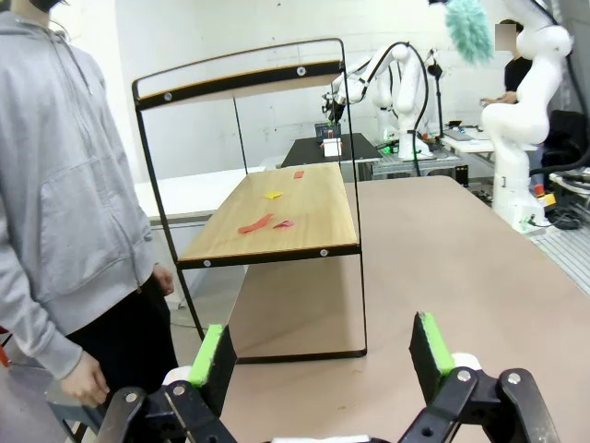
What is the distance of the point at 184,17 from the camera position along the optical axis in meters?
2.552

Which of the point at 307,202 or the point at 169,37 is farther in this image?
the point at 169,37

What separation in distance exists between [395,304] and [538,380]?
25.0 centimetres

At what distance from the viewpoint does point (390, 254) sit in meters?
0.635

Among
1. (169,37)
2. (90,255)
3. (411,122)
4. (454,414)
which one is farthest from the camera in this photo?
(169,37)

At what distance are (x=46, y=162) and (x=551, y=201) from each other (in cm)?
137.5

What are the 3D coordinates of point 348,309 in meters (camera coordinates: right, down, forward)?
(0.080, 0.127, 0.496)

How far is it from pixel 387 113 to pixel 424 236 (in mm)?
2191

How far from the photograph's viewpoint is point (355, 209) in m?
0.877

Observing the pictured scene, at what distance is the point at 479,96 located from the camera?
3273mm

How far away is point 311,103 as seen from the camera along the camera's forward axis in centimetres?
338.6

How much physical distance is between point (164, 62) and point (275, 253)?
96.22 inches

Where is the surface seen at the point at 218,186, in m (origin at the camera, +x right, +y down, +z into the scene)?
(-0.310, -0.161, 1.324)

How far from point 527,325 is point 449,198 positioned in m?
0.546

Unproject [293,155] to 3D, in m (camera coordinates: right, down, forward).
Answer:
(-0.013, -0.481, 2.222)

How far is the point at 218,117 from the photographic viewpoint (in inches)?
136.37

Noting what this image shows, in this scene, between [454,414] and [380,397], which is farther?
[380,397]

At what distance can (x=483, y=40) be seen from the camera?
1.233 ft

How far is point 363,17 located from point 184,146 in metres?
2.318

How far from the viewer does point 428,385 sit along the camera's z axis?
10.5 centimetres

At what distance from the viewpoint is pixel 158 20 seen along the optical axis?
2.046 metres

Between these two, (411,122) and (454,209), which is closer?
(454,209)

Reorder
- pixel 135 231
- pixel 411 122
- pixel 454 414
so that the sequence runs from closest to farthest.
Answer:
pixel 454 414 → pixel 135 231 → pixel 411 122
